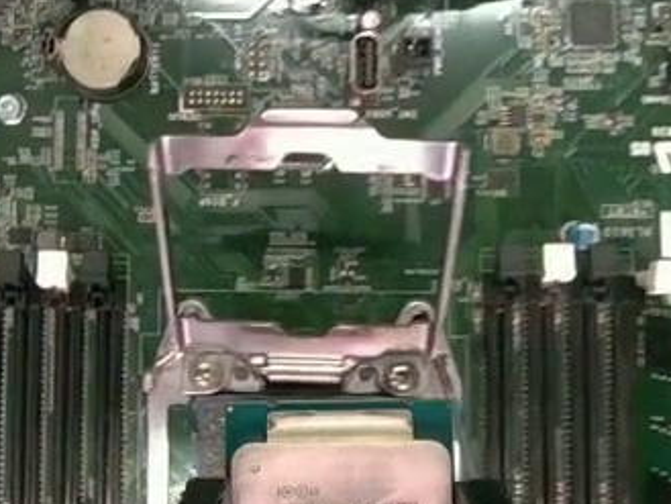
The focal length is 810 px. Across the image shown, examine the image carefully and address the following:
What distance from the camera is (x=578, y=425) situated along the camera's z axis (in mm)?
199

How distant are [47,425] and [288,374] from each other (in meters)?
0.060

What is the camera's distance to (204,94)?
0.199 meters

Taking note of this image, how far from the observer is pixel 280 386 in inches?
7.69

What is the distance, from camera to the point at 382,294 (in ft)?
0.657

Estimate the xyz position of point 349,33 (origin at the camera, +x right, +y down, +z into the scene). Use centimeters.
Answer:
(0.3, -5.5, 20.1)

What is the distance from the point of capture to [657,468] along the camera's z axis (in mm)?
186

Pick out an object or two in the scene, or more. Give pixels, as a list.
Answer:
- cpu cover (306, 152)

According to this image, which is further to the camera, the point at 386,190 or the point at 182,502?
the point at 386,190

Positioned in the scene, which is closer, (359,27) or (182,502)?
(182,502)

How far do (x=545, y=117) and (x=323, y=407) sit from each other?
0.304ft

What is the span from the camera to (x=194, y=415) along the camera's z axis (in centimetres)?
19.7

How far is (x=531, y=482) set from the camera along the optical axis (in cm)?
19.9

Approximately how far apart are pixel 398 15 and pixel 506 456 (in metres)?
0.111

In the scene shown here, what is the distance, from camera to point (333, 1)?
200mm

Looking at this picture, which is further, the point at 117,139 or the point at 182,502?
the point at 117,139

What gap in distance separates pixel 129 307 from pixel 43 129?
0.049m

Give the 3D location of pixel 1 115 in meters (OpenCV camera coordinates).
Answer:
(-0.084, -0.034, 0.196)
